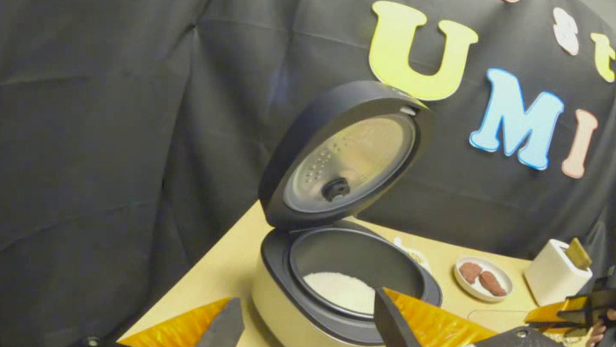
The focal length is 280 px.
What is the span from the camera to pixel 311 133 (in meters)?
0.274

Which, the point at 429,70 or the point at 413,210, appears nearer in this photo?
the point at 429,70

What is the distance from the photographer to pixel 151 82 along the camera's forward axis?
644 mm

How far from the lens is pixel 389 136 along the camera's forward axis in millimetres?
375

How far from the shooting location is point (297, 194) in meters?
0.379

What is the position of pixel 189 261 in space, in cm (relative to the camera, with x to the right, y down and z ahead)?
(-50.0, 42.3, 102.9)

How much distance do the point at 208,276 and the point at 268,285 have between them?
18.8 cm

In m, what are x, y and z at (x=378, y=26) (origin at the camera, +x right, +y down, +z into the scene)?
(0.217, -0.507, 0.705)

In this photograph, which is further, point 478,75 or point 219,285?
point 478,75

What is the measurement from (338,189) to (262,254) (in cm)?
15.5

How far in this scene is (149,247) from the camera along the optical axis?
0.772 meters

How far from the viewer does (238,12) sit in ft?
2.339

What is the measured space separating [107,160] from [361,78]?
768 millimetres

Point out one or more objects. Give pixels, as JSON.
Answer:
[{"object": "rice cooker", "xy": [327, 298]}]

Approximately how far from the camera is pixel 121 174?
633mm

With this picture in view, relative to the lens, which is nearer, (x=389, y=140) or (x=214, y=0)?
(x=389, y=140)

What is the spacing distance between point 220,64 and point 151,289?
3.048 ft

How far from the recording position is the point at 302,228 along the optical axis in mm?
421
